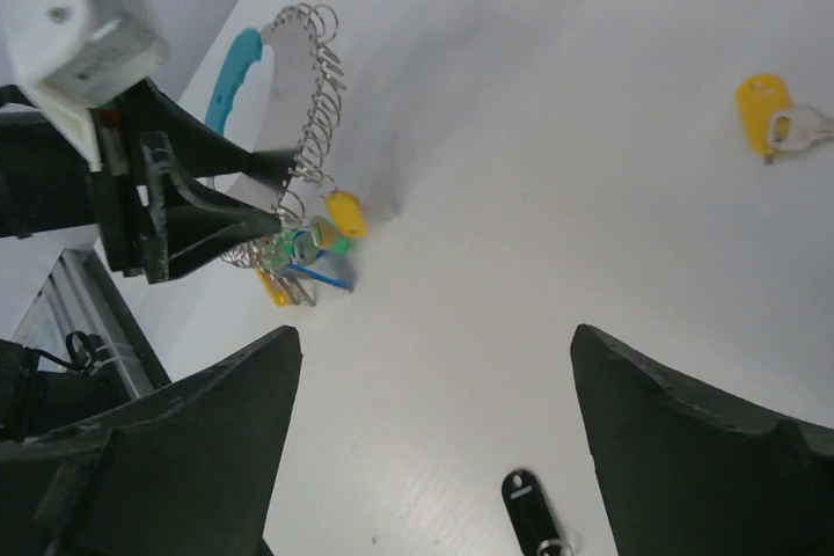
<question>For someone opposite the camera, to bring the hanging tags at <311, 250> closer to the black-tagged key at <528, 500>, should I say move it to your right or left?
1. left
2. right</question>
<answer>1</answer>
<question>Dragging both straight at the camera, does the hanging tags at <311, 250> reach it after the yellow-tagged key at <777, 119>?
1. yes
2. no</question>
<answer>1</answer>
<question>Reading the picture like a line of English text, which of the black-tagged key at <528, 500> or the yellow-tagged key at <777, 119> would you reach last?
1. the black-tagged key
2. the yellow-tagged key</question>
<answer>2</answer>
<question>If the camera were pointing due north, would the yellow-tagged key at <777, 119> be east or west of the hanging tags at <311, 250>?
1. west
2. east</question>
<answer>2</answer>
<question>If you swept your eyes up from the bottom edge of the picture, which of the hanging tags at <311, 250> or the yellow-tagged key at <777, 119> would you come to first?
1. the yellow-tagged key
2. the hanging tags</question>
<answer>2</answer>
